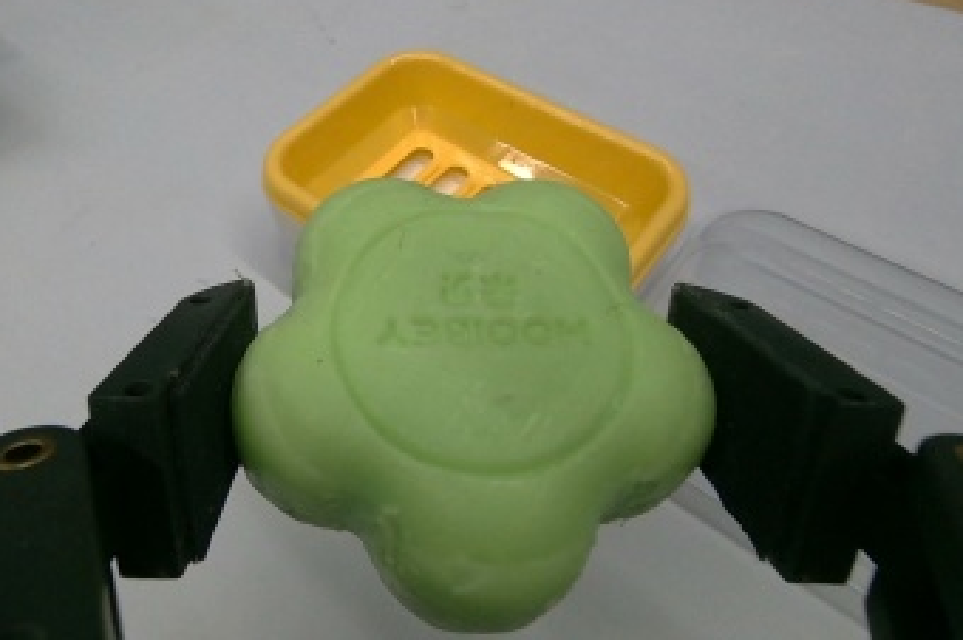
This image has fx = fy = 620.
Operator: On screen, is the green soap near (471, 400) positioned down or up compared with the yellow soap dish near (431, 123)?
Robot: Down.
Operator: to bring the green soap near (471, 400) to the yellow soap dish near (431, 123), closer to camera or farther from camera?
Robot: Farther.
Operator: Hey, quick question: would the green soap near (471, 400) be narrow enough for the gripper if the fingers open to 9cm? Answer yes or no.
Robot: Yes.
